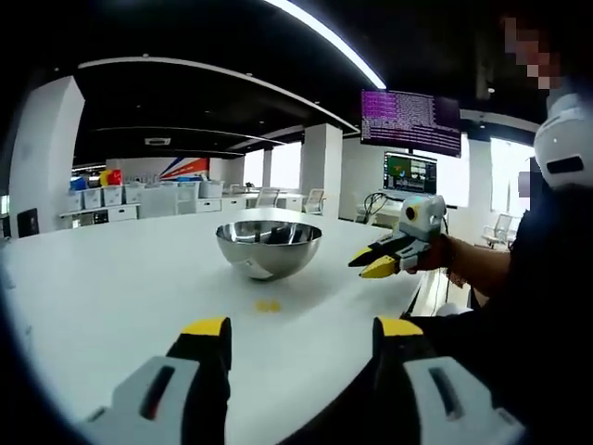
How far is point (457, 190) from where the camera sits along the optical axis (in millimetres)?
3310

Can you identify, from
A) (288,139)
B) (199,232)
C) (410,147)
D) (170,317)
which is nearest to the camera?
(170,317)

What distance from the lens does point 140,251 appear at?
397 millimetres

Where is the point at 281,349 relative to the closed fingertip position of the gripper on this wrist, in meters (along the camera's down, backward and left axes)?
(0.085, -0.062, 0.022)

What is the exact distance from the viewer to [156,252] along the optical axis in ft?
1.359

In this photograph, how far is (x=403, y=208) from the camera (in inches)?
12.42

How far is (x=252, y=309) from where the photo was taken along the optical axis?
257 millimetres

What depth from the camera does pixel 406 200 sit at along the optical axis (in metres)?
0.314

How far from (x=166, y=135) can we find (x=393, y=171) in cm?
654.0

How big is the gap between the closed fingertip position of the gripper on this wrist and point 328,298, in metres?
0.193

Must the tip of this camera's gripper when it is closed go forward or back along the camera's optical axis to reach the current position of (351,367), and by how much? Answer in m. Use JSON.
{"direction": "forward", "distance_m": 0.035}

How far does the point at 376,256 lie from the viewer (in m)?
0.315

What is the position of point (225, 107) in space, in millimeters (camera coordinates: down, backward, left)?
(-2615, -3474, 1698)

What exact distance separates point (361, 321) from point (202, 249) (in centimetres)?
43.0

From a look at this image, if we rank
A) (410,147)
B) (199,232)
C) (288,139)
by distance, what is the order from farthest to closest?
(288,139), (410,147), (199,232)

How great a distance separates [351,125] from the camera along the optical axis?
450.3 cm

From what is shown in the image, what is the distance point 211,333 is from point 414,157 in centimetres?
120.3

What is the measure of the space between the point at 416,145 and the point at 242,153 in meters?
6.124

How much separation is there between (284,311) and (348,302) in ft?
0.335

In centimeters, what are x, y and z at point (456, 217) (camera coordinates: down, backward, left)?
(-20.6, -347.4, -351.0)

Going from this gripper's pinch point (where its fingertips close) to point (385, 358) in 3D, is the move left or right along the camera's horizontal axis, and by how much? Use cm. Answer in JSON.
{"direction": "right", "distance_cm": 3.6}

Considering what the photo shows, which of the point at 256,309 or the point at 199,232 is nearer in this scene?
the point at 256,309

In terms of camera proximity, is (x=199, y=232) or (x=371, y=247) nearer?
(x=371, y=247)

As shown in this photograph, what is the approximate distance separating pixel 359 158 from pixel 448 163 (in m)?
2.394

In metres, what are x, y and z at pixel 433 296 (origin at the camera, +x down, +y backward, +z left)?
(0.745, -1.660, -1.391)

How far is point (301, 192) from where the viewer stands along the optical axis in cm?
508.3
